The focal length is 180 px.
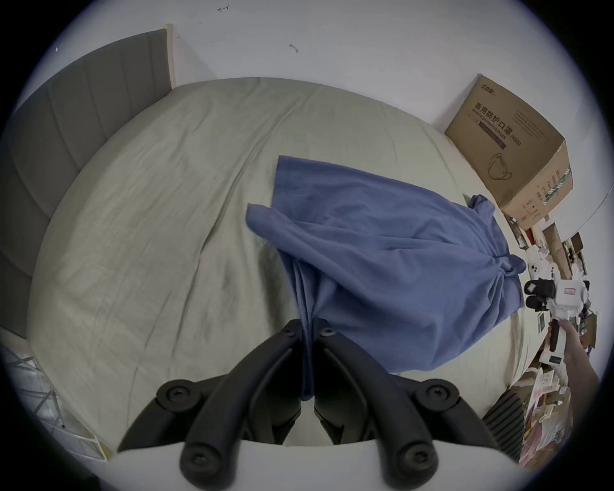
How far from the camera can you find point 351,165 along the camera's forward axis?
29.5cm

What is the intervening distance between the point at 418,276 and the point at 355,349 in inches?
6.80

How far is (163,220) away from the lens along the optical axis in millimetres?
185

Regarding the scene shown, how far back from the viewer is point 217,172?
23.6 centimetres

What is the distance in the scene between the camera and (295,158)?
26.6 centimetres

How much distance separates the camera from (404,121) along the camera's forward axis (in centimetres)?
56.0

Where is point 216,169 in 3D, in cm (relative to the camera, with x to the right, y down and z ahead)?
(-13.8, -11.7, 23.8)

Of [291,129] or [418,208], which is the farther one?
[291,129]

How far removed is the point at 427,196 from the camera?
28.9cm

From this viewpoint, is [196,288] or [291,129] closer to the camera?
[196,288]

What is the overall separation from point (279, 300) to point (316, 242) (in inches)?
2.69

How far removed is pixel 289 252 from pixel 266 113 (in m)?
0.380

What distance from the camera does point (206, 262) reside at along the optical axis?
174 mm

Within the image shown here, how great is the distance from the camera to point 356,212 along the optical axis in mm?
235

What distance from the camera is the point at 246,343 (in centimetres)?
14.7

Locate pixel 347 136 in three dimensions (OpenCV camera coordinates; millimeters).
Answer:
(90, -245, 353)

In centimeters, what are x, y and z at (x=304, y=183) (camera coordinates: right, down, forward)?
(-0.3, -8.8, 24.5)

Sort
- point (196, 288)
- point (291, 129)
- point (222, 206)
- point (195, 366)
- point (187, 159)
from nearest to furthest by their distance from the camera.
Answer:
point (195, 366) < point (196, 288) < point (222, 206) < point (187, 159) < point (291, 129)

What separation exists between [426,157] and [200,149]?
1.853ft

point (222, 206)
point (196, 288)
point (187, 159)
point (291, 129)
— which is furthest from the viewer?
point (291, 129)

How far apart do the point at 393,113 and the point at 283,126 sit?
0.575 meters

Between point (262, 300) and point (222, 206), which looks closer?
point (262, 300)

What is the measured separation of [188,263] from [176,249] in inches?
1.00
